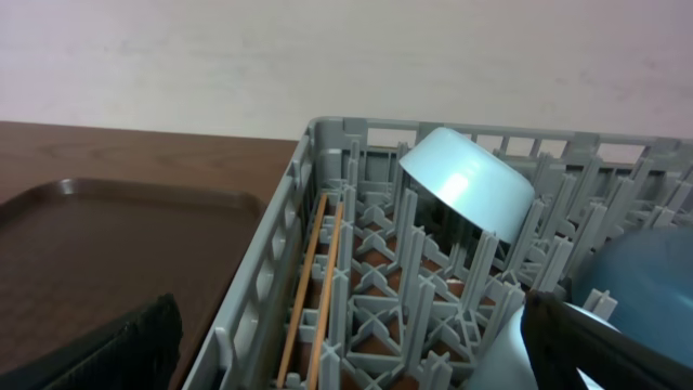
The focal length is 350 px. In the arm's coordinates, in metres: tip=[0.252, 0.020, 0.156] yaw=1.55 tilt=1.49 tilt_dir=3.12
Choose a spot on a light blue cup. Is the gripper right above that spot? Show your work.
Light blue cup: pixel (484, 190)
Going straight down, the gripper lands: below the image
Offset right in the image ≈ 0.103 m
Offset up in the image ≈ 0.160 m
Image right, in the arm's axes = (cos(yaw), sin(yaw)) = (cos(1.55), sin(1.55)) = (0.021, 1.000)
Image up, in the arm's axes = (-sin(yaw), cos(yaw)) = (-1.000, 0.021)
Move = offset right × image right + offset up × image up = 0.103 × (0.021, 1.000) + 0.160 × (-1.000, 0.021) = (-0.158, 0.106) m
Goal = tip + move = (0.252, 0.020) + (-0.158, 0.106) = (0.094, 0.126) m
Distance to move = √((-0.158)² + 0.106²) = 0.190 m
Lined up (within 0.02 m)? 0.190 ≥ 0.02, so no
